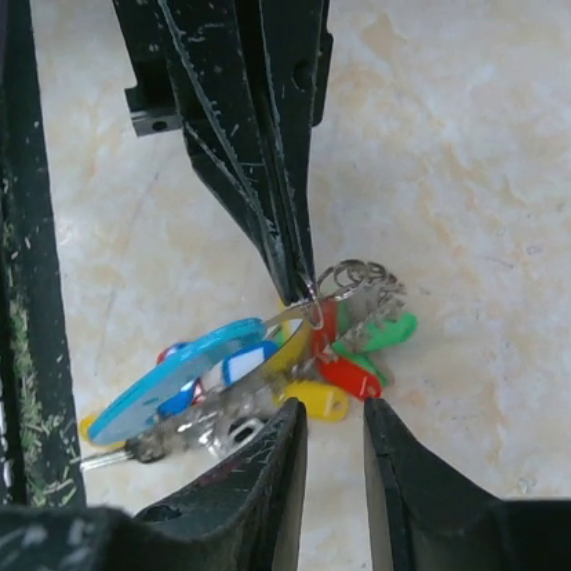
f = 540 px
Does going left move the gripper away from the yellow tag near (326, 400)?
no
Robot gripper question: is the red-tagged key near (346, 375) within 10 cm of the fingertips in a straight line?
no
